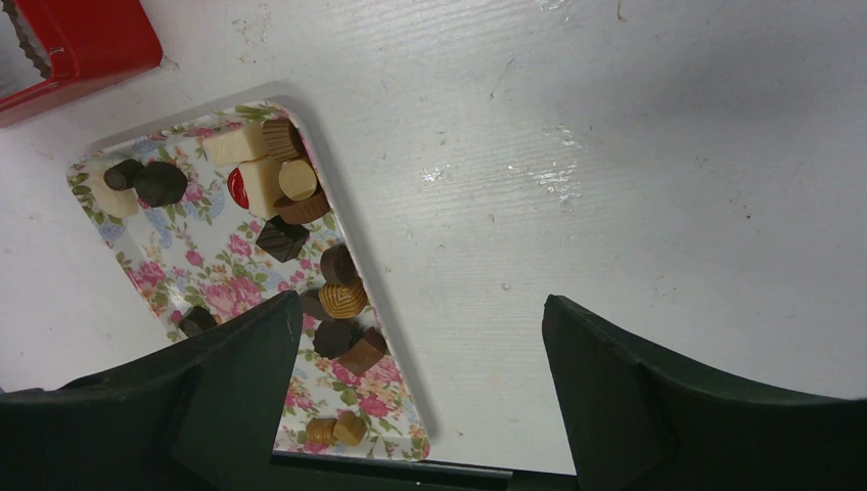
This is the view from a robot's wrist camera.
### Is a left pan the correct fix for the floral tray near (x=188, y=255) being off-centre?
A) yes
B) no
A) yes

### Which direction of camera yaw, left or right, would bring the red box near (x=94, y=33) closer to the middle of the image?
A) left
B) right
A) left

